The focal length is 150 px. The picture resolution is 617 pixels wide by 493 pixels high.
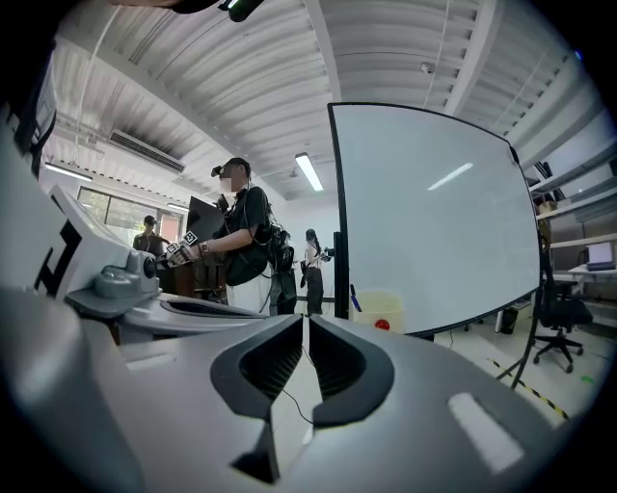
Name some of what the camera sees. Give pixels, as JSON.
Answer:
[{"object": "blue marker", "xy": [355, 300]}]

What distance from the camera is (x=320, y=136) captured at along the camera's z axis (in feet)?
6.346

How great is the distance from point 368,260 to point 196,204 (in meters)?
1.624

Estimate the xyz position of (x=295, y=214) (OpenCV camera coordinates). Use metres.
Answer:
(-0.289, -0.734, 3.547)

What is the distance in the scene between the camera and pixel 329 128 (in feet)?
5.863

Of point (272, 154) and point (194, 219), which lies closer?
point (194, 219)

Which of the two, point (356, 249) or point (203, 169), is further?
point (203, 169)

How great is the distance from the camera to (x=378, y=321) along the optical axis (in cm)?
27.0

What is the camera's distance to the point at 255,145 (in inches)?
80.26

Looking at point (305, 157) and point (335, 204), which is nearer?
point (305, 157)

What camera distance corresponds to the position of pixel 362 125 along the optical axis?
44.8 cm

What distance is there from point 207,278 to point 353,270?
6.046 feet

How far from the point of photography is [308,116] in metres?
1.564

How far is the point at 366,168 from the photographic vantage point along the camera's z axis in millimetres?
427

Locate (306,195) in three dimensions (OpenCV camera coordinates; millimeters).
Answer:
(-27, -1207, 3553)

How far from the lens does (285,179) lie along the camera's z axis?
297.8 cm

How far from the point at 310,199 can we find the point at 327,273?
184.1cm

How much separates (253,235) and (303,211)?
285.2 centimetres
